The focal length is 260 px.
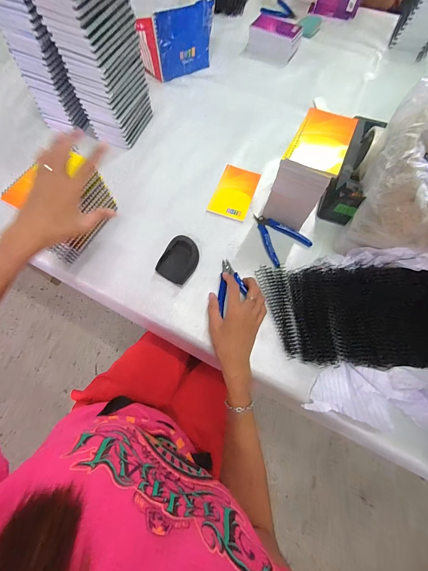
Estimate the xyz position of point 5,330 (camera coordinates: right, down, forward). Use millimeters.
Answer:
(-948, 199, 1122)

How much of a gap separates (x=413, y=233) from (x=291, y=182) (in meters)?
0.186

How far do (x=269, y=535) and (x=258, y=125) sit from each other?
0.759 meters

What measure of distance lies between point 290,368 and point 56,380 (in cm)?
104.4

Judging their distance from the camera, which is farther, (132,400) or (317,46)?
(317,46)

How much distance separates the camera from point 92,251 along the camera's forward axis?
47.8 centimetres

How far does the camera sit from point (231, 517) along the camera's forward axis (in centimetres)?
29.0

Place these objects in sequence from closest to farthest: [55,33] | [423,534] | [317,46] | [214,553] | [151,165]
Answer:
[214,553]
[55,33]
[151,165]
[317,46]
[423,534]

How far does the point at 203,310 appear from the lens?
17.99 inches

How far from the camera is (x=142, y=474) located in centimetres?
26.6

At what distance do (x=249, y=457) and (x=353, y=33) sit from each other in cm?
107.0

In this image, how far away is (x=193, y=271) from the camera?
0.478 meters

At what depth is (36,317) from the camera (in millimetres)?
1160

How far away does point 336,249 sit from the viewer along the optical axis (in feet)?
1.698

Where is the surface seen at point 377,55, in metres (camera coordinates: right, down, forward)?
(0.443, -0.635, 0.694)

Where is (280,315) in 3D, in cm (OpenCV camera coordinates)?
(11.0, 4.9, 45.8)

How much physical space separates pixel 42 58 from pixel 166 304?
19.47 inches

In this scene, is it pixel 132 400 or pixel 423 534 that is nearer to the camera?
pixel 132 400

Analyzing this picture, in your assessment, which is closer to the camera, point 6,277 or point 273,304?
point 6,277

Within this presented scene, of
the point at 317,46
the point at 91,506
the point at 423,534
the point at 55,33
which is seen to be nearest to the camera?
the point at 91,506

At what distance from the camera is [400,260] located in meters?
0.455

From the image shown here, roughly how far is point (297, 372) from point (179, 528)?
26.7cm

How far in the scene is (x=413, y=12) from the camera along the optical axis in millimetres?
641
